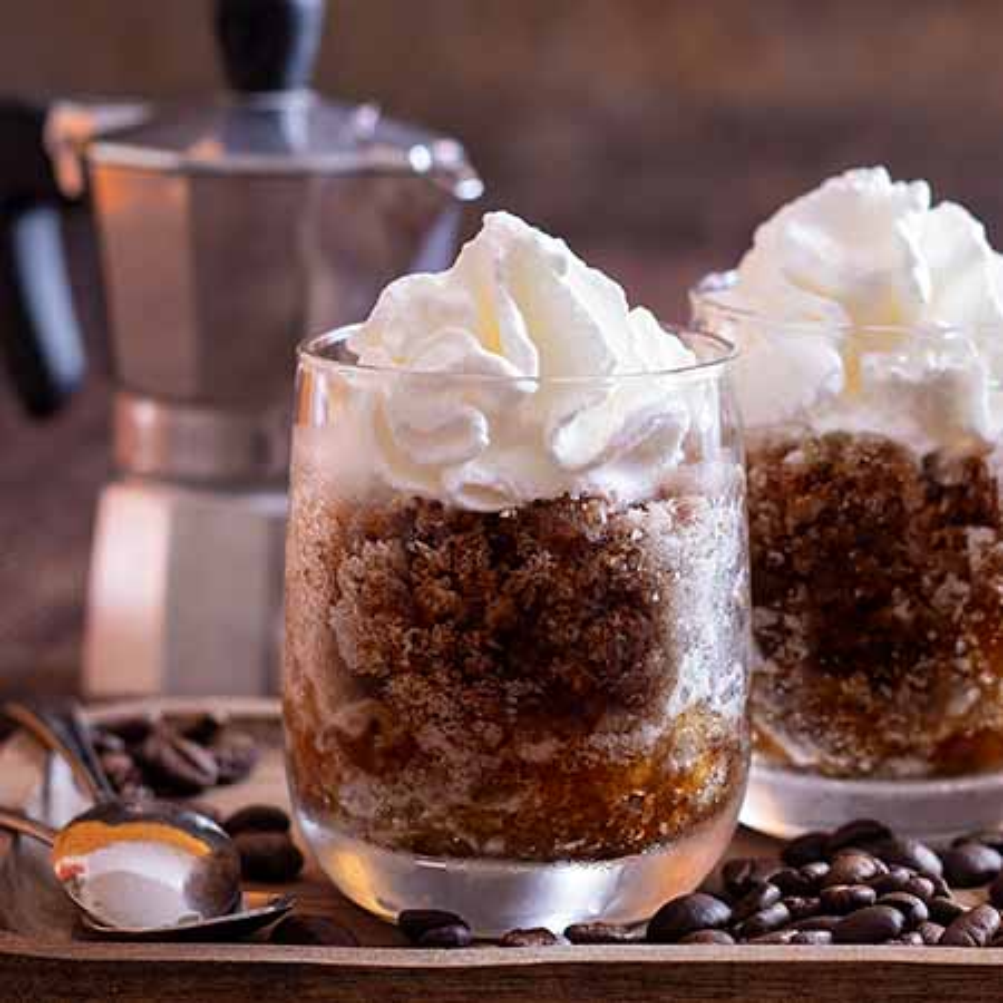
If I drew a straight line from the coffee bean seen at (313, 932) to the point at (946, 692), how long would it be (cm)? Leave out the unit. 11.7
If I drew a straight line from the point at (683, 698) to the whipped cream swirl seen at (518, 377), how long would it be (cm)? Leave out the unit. 5.9
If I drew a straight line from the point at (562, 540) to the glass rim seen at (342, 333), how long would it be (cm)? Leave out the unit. 6.0
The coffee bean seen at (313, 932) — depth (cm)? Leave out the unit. 52.7
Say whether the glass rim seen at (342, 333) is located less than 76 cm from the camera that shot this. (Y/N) Y.
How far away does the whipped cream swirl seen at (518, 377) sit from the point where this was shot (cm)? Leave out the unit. 50.8
